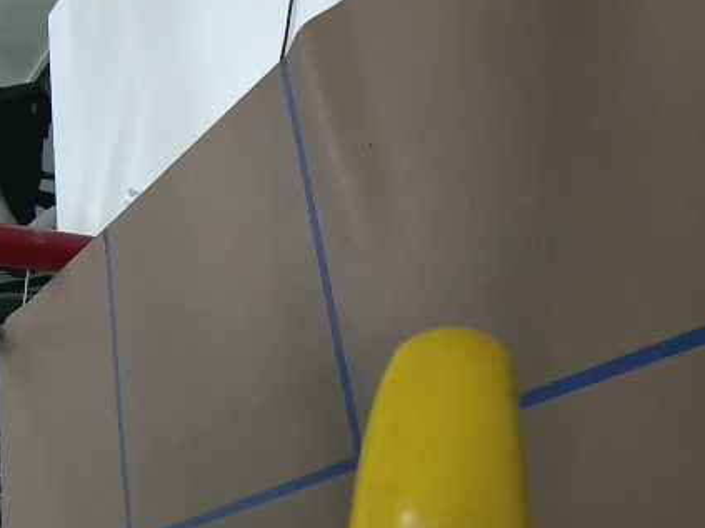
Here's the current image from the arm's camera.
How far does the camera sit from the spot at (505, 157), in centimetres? around 55.0 cm
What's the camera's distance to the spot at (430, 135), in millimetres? around 608 mm
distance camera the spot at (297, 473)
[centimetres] around 68.6 cm
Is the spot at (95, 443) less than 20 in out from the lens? no
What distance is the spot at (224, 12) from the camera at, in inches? around 42.5 in
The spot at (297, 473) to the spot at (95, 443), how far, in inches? around 15.9 in
